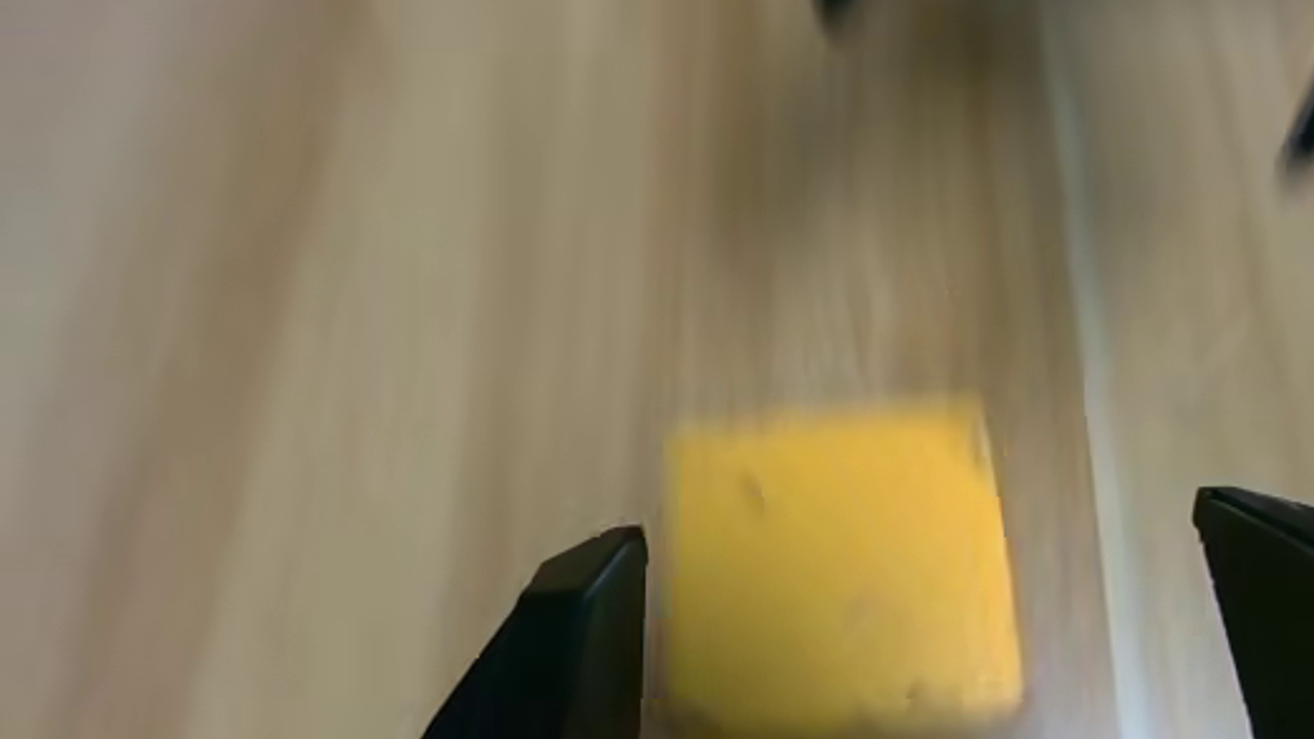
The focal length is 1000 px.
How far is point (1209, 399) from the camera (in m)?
0.25
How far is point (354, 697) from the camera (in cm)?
23.6
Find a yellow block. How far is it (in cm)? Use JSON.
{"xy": [841, 561], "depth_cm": 14.9}
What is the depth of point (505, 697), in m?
0.09
